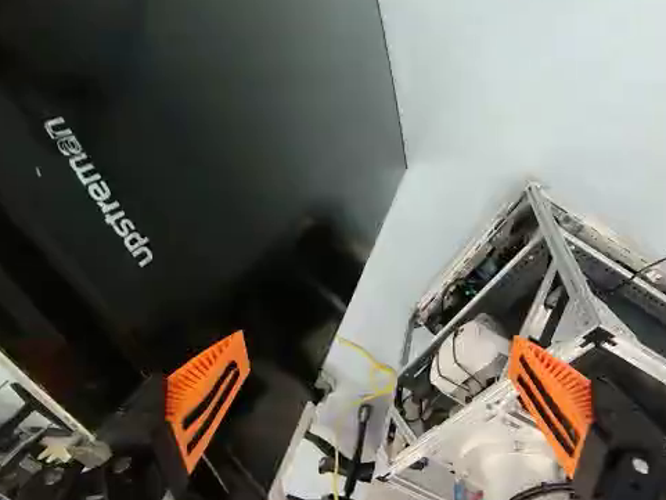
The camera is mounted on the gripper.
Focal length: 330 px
[request] In this image, which is closer: the point at 384,341 or the point at 431,176?
A: the point at 384,341 B: the point at 431,176
[reply] B: the point at 431,176
[request] I'm trying to figure out if the point at 544,148 or the point at 429,212 is closer to the camera. Which?
A: the point at 544,148 B: the point at 429,212
[reply] A: the point at 544,148
[request] What is the distance between the camera and the point at 562,74?
A: 2810 millimeters B: 655 millimeters C: 5822 millimeters D: 1356 millimeters
[reply] B: 655 millimeters
